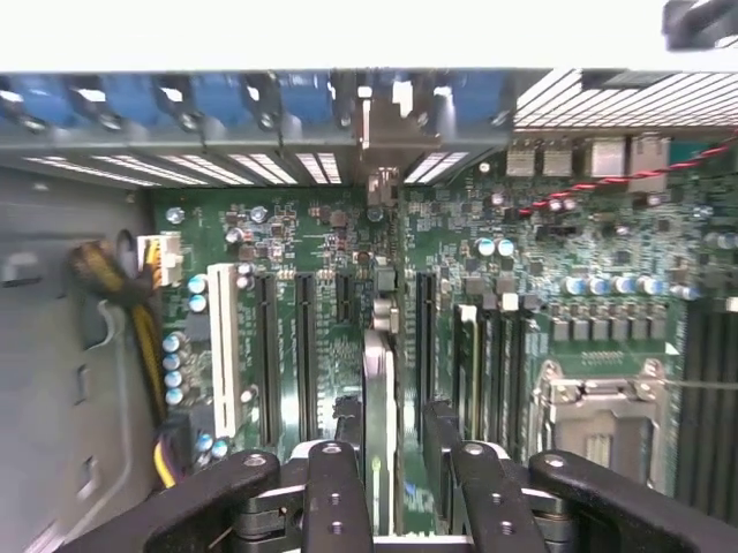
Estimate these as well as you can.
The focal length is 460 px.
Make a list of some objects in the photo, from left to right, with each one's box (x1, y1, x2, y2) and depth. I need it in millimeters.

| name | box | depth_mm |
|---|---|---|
| black yellow cable bundle | [69, 241, 166, 426] | 162 |
| white connector slot | [137, 233, 183, 287] | 211 |
| green motherboard | [153, 154, 738, 533] | 219 |
| black yellow cable bundle | [153, 438, 181, 488] | 207 |
| white connector slot | [208, 264, 242, 438] | 221 |
| silver capacitor | [225, 227, 246, 245] | 221 |
| black memory slot | [254, 274, 281, 446] | 233 |
| black memory slot | [294, 273, 318, 441] | 235 |
| black expansion slot | [336, 272, 355, 324] | 229 |
| black memory slot | [415, 272, 436, 440] | 227 |
| black memory slot | [452, 305, 467, 439] | 235 |
| black memory slot | [483, 310, 505, 445] | 234 |
| black memory slot | [506, 312, 527, 462] | 231 |
| silver CPU socket | [528, 359, 669, 492] | 242 |
| black memory slot | [675, 302, 708, 505] | 245 |
| black memory slot | [693, 312, 726, 513] | 239 |
| black memory slot | [709, 313, 738, 521] | 245 |

